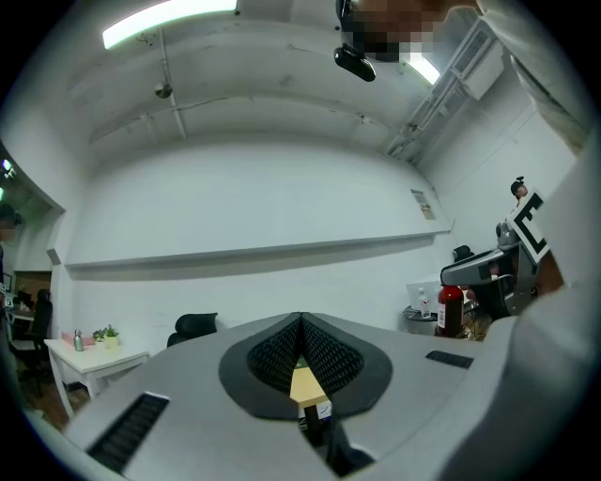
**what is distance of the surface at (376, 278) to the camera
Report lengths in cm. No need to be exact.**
128cm or so.

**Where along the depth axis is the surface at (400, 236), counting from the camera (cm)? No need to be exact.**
Close to 143cm.

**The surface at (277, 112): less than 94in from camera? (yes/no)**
Yes

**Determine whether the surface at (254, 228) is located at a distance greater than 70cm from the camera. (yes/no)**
Yes

